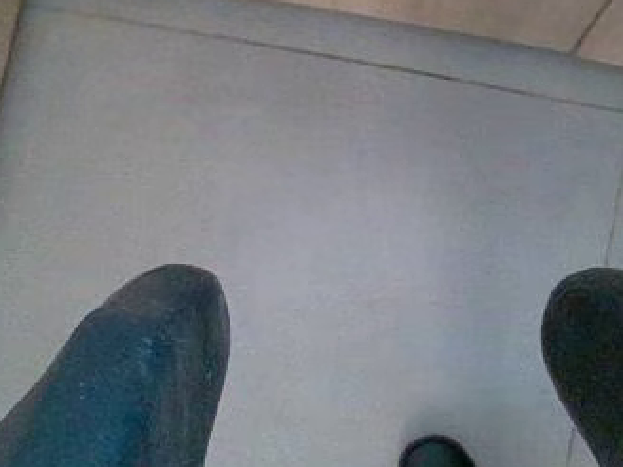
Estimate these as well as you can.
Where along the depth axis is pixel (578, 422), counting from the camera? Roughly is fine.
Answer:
4 in.
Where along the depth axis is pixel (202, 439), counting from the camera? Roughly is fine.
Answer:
3 in.
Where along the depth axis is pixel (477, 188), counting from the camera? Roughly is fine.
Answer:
27 in.
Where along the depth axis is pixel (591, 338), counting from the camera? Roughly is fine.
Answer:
4 in.
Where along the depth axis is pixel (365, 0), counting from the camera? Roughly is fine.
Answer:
25 in.
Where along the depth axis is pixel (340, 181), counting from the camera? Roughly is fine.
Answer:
27 in.
